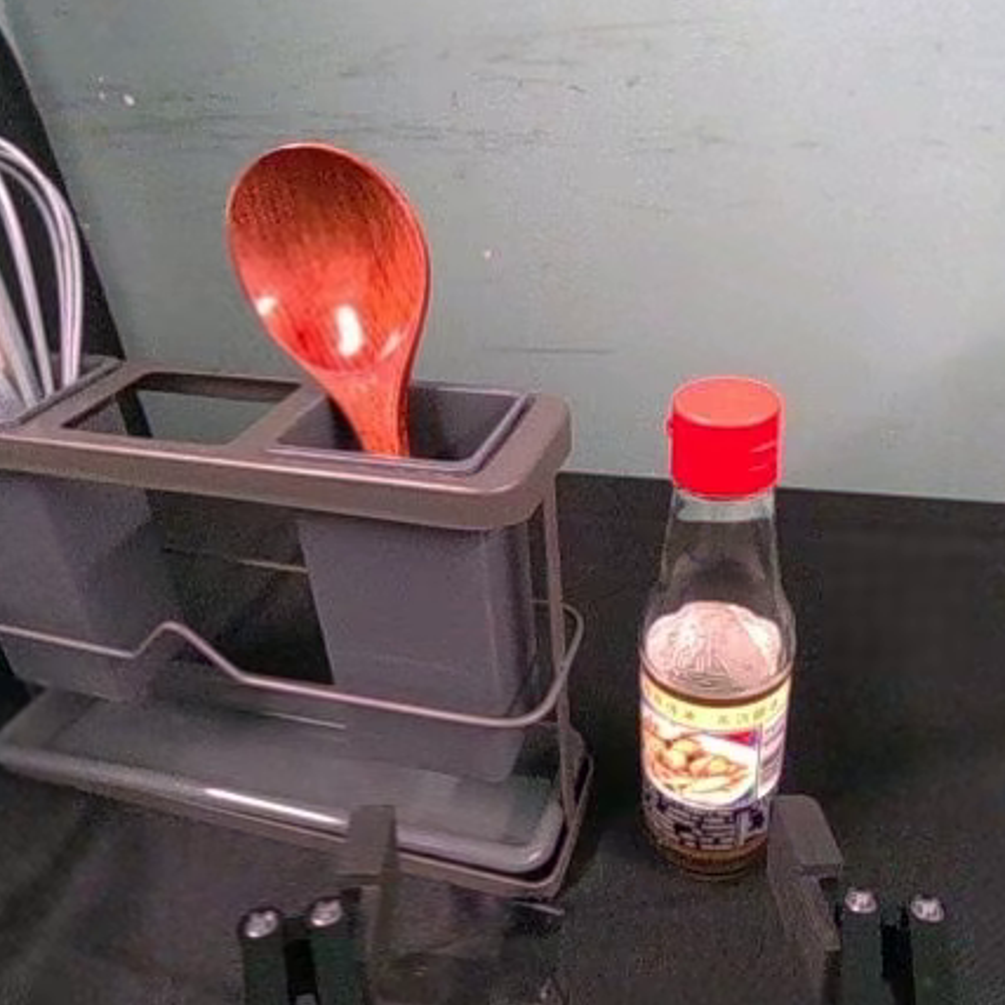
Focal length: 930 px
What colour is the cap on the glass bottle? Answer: The cap on the bottle is red.
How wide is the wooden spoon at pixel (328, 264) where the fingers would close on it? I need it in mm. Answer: About 73 mm across.
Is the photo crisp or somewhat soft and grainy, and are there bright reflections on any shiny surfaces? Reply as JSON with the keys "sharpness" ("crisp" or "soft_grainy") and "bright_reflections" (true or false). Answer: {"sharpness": "soft_grainy", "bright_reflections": true}
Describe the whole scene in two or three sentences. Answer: A dark utensil holder stands on a black surface against a grey-green wall, with a reddish wooden spoon in one compartment and a wire whisk at the left edge. To its right is a small glass bottle with a printed label, partly filled with dark liquid. The two black jaws of a gripper reach in from the bottom of the view.
